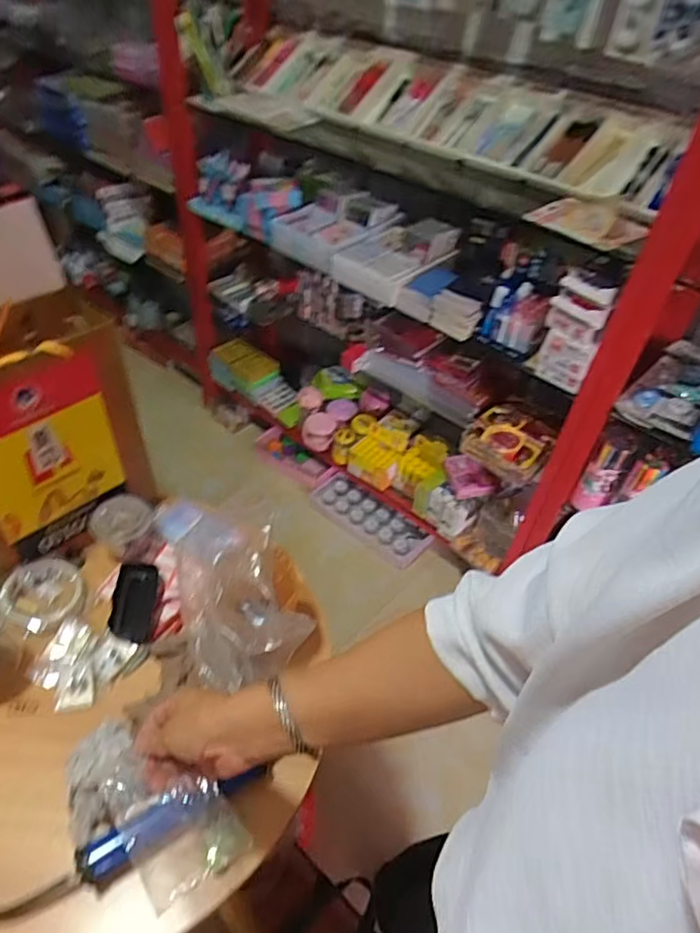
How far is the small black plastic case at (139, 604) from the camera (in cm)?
76.9
